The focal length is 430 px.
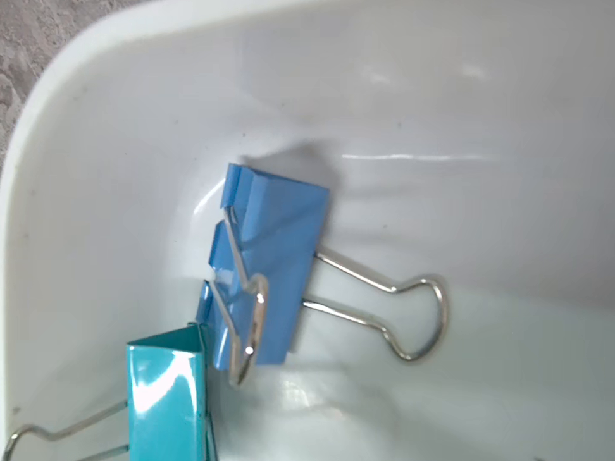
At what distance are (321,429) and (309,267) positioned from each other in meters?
0.047

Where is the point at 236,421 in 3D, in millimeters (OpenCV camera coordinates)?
(-25, 61, 140)

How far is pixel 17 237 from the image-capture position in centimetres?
9.7

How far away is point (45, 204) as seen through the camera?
10.0 centimetres

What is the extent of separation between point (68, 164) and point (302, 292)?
0.231ft

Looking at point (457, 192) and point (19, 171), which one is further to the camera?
point (457, 192)

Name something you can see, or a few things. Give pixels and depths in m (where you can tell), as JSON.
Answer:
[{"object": "wall", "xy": [26, 158], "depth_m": 0.090}, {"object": "teal binder clip", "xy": [164, 420]}, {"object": "blue binder clip", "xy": [276, 262], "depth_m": 0.111}]

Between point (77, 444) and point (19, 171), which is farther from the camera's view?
point (77, 444)

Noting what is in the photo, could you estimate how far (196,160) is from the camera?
0.428ft

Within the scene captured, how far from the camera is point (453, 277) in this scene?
0.114 meters

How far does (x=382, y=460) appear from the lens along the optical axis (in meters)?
0.121

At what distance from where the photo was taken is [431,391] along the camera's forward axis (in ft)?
0.381

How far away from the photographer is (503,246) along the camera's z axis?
0.110 m

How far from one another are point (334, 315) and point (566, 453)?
0.192ft

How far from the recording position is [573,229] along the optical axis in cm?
10.5

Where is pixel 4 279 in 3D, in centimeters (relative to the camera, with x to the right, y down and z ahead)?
(-7.9, 1.2, 9.7)

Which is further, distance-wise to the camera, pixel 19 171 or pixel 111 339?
pixel 111 339

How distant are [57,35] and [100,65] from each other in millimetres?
133
